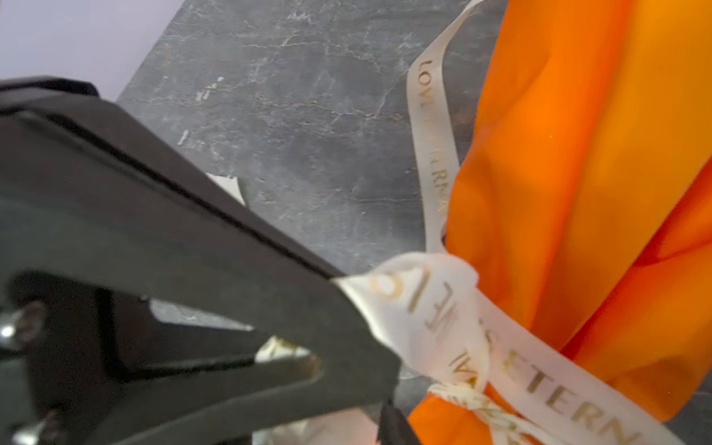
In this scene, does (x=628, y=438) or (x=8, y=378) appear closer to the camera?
(x=8, y=378)

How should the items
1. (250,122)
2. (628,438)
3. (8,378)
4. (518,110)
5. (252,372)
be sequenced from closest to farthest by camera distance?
(8,378) → (252,372) → (628,438) → (518,110) → (250,122)

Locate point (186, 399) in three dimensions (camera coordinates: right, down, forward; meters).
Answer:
(-0.033, 0.032, 0.072)

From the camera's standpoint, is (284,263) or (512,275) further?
(512,275)

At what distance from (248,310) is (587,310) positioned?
12.7cm

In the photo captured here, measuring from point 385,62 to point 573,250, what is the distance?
8.22 inches

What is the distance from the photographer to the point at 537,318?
0.152m

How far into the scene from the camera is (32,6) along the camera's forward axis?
37.5cm

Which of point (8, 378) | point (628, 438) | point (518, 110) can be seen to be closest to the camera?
point (8, 378)

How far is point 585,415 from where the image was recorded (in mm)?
140

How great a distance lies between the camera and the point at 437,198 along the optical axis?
0.251 metres

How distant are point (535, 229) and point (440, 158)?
0.372ft

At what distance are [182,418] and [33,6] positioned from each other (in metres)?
0.513

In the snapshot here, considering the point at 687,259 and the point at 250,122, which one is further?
the point at 250,122

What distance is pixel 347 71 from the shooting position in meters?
0.319

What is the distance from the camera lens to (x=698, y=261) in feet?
0.450

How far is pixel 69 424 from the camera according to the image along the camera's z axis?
0.214 ft

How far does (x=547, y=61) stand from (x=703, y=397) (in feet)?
0.479

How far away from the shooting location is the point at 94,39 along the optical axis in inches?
16.78

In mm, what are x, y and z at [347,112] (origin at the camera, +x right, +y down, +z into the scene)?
(-8, -82, 303)

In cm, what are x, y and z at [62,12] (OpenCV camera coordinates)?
(-33.5, -22.4, 39.6)

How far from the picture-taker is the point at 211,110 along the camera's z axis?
1.225 feet

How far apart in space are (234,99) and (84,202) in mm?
342
